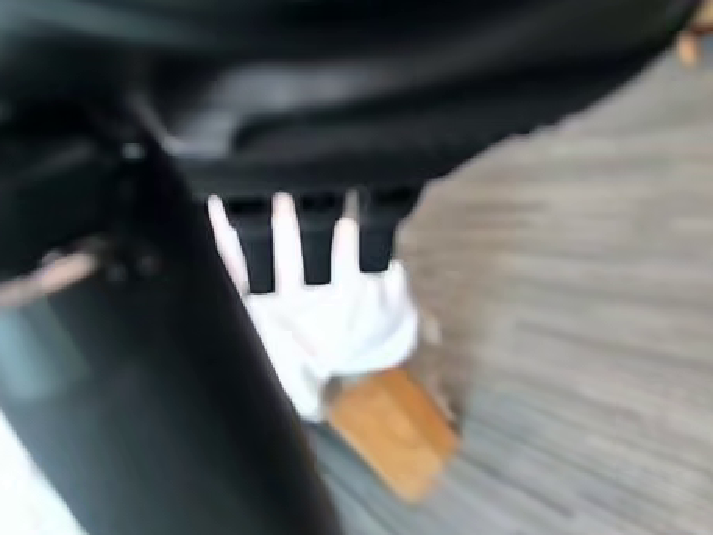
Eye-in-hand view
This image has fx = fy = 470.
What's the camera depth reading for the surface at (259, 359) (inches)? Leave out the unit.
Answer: 3.2
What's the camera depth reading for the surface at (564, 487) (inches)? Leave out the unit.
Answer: 28.3
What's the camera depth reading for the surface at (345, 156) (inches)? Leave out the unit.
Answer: 2.8
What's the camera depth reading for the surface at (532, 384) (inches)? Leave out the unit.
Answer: 34.2
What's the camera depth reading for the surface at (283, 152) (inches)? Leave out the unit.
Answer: 2.6
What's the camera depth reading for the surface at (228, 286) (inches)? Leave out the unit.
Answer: 3.1
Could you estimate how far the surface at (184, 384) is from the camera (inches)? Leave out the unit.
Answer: 2.5
